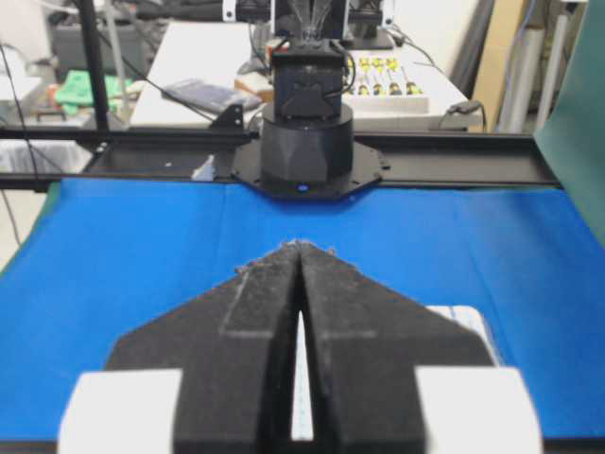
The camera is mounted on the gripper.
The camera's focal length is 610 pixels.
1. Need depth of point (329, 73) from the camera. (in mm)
585 millimeters
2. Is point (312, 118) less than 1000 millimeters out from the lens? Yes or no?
yes
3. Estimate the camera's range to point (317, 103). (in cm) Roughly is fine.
61 centimeters
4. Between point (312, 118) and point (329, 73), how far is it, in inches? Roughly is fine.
2 inches
